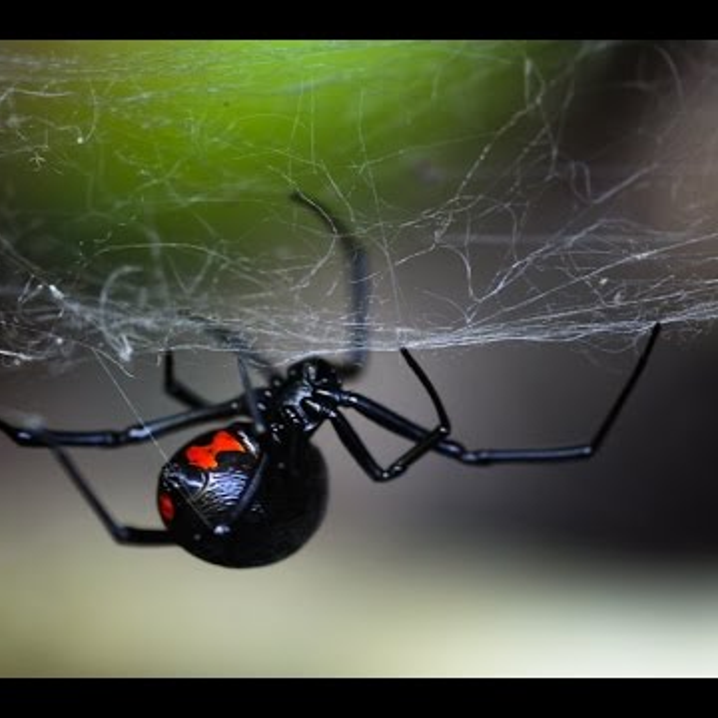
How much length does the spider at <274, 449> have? 1.4 in
